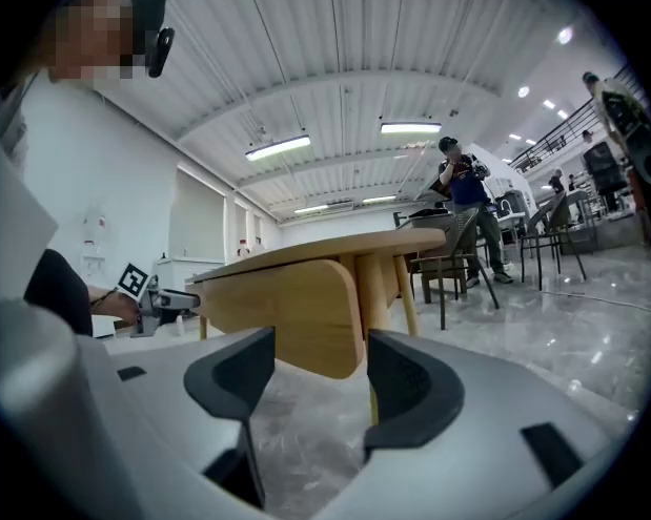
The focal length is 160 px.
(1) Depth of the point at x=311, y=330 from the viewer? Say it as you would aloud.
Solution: fifteen centimetres
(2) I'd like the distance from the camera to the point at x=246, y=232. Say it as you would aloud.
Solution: four hundred forty-six centimetres
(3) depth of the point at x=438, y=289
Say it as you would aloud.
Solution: one hundred sixty-six centimetres
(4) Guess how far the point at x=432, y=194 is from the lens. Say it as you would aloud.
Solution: five hundred twenty-four centimetres
